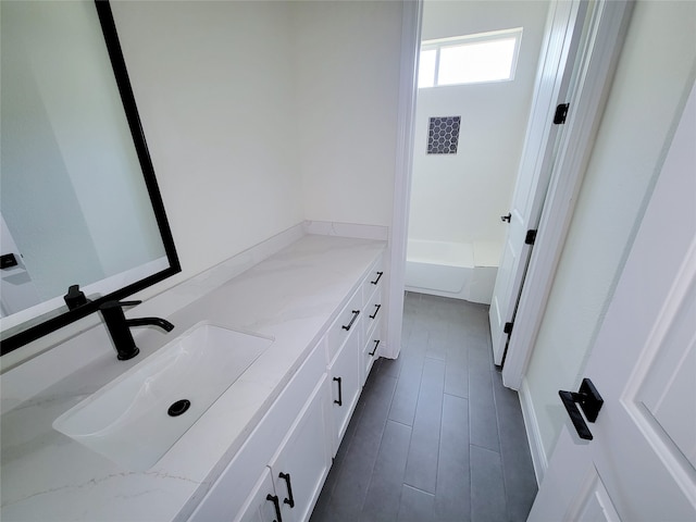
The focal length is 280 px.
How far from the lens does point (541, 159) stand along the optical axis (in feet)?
4.76

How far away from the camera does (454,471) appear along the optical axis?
133cm

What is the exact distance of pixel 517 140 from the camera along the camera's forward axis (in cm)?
278

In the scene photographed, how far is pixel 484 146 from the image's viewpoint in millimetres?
2881

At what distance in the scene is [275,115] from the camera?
4.84 feet

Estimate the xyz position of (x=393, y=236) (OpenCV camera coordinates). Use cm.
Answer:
(27, -15, 168)

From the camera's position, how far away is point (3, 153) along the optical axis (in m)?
0.62

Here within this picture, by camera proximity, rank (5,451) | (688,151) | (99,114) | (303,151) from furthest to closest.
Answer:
(303,151)
(99,114)
(5,451)
(688,151)

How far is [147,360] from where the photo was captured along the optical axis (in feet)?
2.71

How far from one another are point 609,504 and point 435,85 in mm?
3273

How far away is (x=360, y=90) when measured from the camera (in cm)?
148

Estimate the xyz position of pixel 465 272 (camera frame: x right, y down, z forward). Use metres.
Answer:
(1.13, 0.11, 2.66)

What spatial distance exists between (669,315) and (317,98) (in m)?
1.66

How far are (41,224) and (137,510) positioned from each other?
27.2 inches

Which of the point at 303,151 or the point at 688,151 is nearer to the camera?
the point at 688,151

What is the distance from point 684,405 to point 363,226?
1.45 metres

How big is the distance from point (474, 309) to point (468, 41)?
8.38 feet

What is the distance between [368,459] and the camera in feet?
4.55

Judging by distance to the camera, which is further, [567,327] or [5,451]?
[567,327]

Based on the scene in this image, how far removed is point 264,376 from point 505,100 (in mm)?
3190

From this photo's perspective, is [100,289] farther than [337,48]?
No

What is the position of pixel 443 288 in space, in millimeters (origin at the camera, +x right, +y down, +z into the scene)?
(953, 278, 2791)

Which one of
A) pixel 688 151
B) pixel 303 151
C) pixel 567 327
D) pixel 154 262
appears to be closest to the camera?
pixel 688 151
